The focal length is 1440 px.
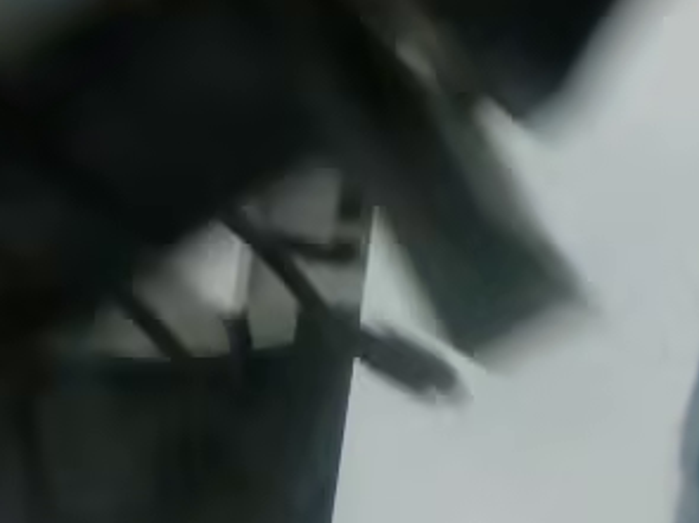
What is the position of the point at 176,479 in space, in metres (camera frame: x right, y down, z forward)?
(-0.238, 0.301, 1.971)

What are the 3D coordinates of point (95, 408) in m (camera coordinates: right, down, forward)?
(-0.347, 0.202, 1.955)

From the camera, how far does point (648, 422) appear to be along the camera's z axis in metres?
0.557

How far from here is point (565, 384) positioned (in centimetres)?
62.7

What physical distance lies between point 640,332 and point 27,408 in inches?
58.56

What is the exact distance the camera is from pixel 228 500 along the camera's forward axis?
6.568 ft

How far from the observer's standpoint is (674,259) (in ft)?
1.810

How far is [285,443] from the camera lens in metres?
2.019

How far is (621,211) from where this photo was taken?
1.948 feet

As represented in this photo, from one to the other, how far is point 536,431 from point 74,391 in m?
1.395

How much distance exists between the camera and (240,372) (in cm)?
199.3

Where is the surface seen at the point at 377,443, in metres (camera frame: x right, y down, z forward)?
(0.017, 0.107, 0.843)

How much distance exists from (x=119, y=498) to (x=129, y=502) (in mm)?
15

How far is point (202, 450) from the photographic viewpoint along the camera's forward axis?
1981 millimetres

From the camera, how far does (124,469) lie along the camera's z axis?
195.1cm
